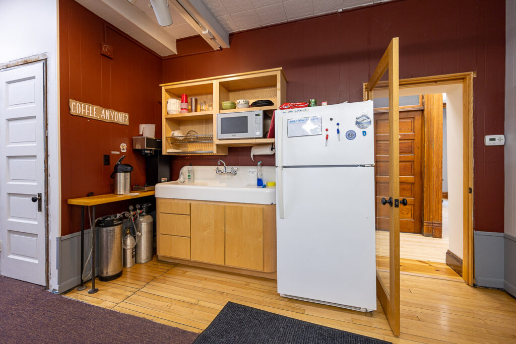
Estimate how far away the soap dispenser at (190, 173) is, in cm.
307.8
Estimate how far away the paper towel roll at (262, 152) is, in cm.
273.2
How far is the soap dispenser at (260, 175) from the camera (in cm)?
273.0
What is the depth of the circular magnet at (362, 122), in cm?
170.6
